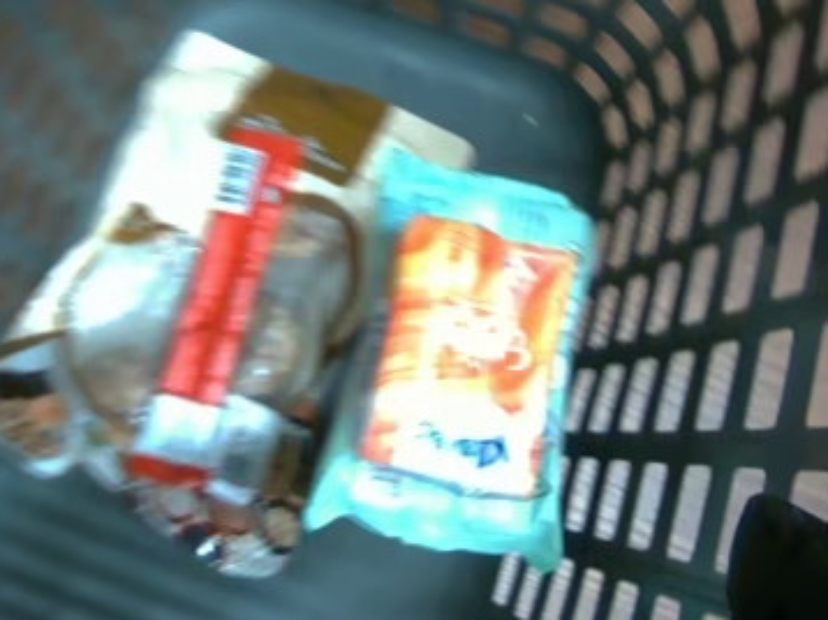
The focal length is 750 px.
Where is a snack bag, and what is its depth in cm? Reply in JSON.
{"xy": [440, 466], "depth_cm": 21.7}
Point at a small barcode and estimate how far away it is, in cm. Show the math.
Pixel: (244, 160)
Edges: (231, 211), (247, 148)
Size in the image = sqrt((247 - 231)**2 + (211 - 148)**2) = 65 px
Real size ~ 3.0 cm
Depth = focal length * real size / size in the image = 750 * 3.0 / 65 = 34.6 cm
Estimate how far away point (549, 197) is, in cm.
26.1
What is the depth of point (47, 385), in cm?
32.2
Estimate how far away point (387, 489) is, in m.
0.229
